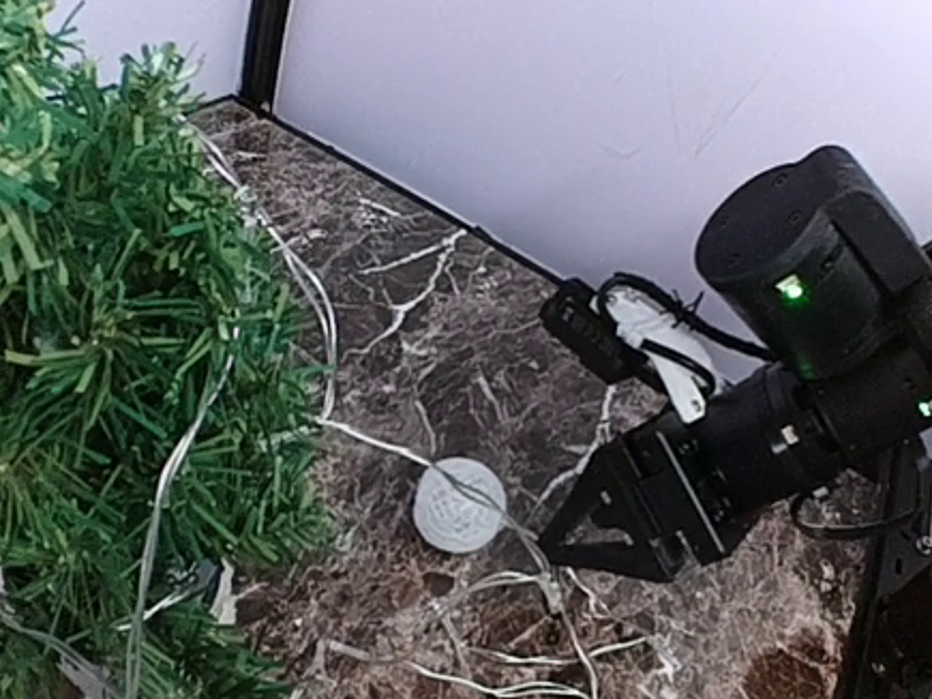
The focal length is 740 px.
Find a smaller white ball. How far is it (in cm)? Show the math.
Location: (453, 519)
Edge pixels: (459, 457), (459, 552)
Size in the image = 552 - 457 = 95 px
Actual size: about 5.3 cm
Depth = focal length * actual size / size in the image = 740 * 5.3 / 95 = 41.3 cm
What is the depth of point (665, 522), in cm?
30.5
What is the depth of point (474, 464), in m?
0.413
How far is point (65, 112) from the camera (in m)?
0.115
